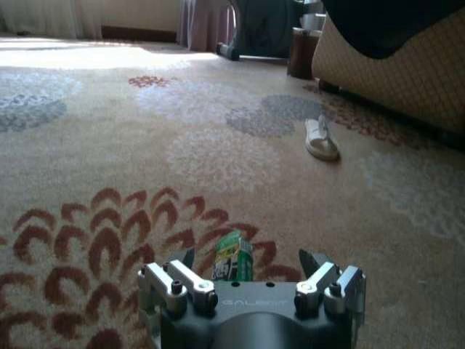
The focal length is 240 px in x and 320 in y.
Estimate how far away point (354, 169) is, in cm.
71.0
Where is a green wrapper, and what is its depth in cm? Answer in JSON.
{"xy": [234, 256], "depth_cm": 34.3}
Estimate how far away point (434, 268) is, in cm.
43.4
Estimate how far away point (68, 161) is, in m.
0.577
